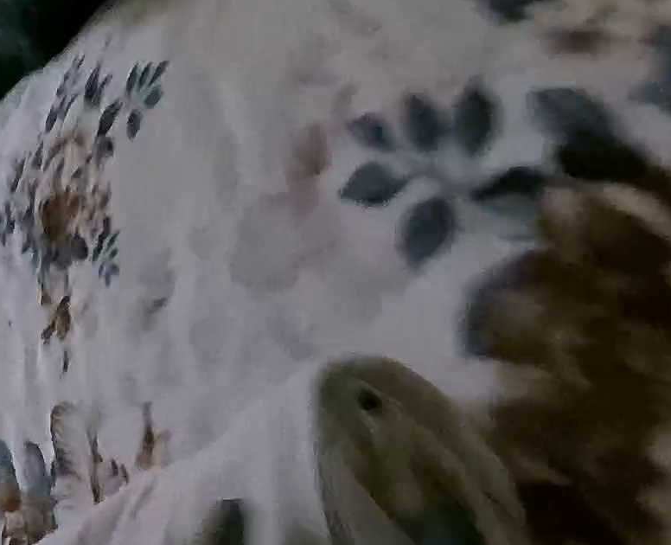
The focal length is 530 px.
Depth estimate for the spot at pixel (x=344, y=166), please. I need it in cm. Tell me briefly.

I'd estimate 22.9 centimetres.

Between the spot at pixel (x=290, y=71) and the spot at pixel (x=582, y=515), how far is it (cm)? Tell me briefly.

Roughly 23.8 centimetres in a straight line.

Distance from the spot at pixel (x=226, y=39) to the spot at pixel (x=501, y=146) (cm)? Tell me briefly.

Around 18.6 centimetres.

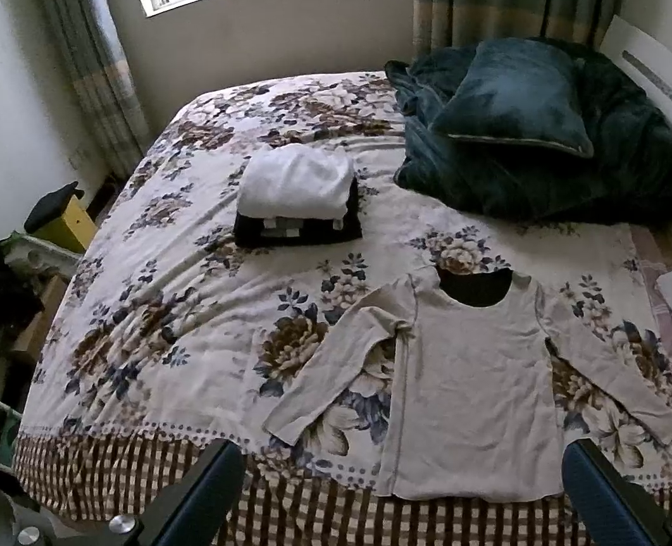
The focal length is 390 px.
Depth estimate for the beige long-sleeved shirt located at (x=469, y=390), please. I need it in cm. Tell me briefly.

I'd estimate 65.5 centimetres.

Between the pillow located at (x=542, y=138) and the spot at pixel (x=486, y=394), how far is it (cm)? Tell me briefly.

Roughly 58.6 centimetres in a straight line.

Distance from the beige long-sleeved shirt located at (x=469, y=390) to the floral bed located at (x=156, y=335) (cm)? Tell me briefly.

Around 68.5 centimetres.

